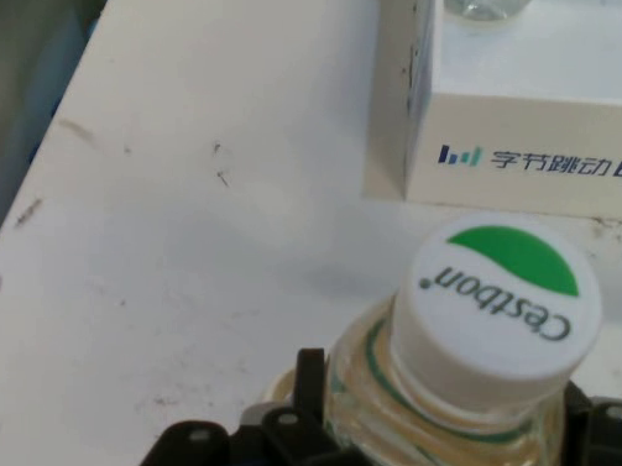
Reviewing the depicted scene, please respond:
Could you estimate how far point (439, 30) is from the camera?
0.32m

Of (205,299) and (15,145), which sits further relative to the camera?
(15,145)

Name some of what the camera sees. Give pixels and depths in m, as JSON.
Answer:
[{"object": "cap", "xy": [500, 312], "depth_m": 0.133}]

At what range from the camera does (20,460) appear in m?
0.31

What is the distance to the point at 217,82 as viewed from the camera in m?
0.42

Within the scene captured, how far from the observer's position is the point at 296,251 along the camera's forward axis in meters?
0.36

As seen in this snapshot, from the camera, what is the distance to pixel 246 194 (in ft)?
1.24

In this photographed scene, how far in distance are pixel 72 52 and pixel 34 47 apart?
0.336ft

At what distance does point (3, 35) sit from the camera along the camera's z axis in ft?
2.43

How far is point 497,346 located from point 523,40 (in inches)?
13.25

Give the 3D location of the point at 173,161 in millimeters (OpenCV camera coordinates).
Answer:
(-72, -38, 389)

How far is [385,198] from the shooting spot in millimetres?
377

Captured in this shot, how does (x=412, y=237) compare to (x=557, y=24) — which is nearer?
(x=412, y=237)

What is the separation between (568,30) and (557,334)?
34.5cm

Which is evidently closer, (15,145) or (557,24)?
(557,24)

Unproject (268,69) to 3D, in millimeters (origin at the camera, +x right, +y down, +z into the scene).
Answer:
(-24, -91, 422)

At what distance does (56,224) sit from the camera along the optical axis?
36.9 centimetres

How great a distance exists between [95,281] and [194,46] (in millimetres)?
156
